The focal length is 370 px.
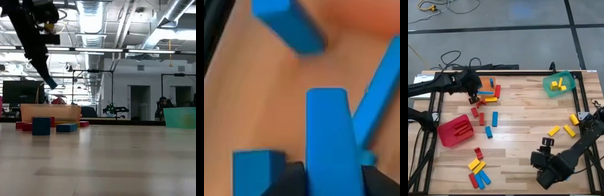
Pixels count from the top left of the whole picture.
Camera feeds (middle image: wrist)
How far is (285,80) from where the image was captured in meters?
0.286

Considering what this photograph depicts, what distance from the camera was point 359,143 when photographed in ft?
0.756

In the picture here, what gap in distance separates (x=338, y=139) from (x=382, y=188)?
0.87 inches

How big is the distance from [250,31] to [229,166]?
10.8cm

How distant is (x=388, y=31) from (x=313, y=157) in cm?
17.7

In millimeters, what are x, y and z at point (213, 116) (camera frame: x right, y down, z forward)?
(-71, 15, 294)

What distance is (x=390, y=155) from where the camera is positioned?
0.244 m

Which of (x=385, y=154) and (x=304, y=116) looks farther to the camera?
(x=304, y=116)

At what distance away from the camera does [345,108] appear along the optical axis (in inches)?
4.54

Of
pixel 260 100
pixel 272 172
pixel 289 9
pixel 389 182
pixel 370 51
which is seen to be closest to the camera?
pixel 389 182

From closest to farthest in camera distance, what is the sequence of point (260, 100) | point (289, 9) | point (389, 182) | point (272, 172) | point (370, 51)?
1. point (389, 182)
2. point (289, 9)
3. point (272, 172)
4. point (370, 51)
5. point (260, 100)

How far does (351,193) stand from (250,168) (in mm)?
171

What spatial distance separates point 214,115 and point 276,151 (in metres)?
0.070

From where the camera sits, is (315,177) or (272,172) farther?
(272,172)

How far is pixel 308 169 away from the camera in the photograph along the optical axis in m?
0.094

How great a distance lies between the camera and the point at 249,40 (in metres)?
0.296

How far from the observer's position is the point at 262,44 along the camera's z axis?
0.967 feet

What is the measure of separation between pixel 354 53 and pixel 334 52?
1.6 centimetres

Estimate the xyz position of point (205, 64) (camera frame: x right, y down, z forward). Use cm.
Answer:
(-7.9, -2.7, 30.3)

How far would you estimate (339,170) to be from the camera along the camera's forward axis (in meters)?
0.092

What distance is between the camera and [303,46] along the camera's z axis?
0.879 ft

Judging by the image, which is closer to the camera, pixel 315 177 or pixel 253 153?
pixel 315 177

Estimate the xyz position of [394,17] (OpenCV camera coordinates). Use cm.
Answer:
(6.2, -5.3, 24.7)
